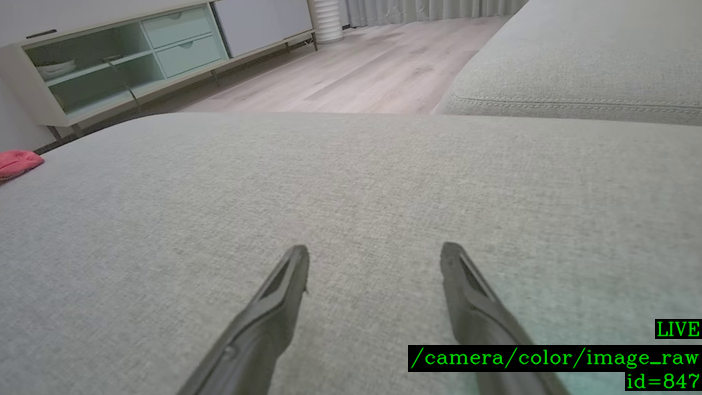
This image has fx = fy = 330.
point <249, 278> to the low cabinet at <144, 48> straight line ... 83.6 in.
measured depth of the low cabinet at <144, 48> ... 71.0 in.
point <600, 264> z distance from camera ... 3.9 in.
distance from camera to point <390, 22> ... 137.8 in.
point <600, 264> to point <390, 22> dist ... 152.2 in.
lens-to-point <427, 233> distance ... 5.1 in.
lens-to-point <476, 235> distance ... 4.8 in.
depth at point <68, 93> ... 62.1 in.
